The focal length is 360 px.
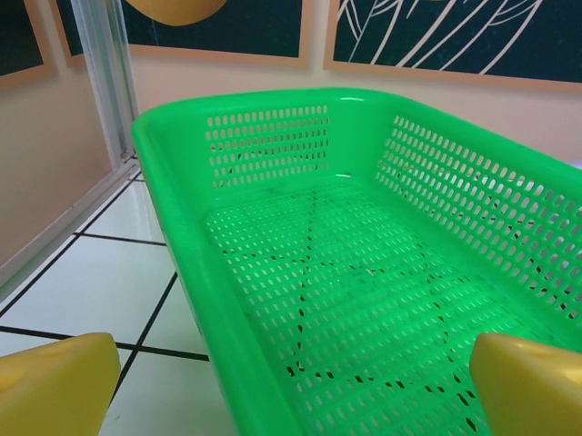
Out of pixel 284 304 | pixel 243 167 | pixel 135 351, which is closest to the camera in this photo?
pixel 135 351

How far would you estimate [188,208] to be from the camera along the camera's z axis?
0.18 metres

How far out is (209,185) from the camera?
34.3cm

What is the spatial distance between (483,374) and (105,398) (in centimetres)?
9.6

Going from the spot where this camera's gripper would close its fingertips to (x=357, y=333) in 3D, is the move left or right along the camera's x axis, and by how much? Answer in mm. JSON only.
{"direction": "right", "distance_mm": 44}

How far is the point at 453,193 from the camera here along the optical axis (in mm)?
311

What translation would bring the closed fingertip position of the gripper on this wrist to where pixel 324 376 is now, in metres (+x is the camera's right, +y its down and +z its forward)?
(0.019, 0.058, 0.117)

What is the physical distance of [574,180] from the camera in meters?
0.24

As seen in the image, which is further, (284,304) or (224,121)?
(224,121)

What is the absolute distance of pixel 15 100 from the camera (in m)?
0.33

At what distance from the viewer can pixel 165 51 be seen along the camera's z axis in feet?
1.48

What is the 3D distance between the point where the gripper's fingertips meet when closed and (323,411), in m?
0.12

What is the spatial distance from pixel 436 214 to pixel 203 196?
214 mm

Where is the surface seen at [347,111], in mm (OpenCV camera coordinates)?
(62, -115, 381)

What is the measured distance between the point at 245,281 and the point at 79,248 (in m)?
0.15

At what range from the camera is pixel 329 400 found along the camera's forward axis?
19.9cm

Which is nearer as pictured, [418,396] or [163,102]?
[418,396]

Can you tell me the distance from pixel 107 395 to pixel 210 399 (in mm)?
122

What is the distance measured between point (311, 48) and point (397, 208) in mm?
223

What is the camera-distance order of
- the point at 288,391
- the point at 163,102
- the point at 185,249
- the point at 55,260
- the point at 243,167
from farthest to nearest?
the point at 163,102 > the point at 243,167 > the point at 55,260 > the point at 288,391 > the point at 185,249

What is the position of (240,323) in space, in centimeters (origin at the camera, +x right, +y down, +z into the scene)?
(-1.7, 3.6, 12.4)

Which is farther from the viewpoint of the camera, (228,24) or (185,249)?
(228,24)

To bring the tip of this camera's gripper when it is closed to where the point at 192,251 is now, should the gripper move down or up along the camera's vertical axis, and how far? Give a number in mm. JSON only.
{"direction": "up", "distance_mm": 21}

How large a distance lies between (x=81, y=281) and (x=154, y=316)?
2.83 inches

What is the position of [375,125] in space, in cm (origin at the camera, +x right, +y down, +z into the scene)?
(9.0, -9.9, 37.6)

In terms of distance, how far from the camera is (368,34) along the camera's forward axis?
1.356 feet

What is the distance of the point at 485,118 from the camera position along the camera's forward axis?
448 mm
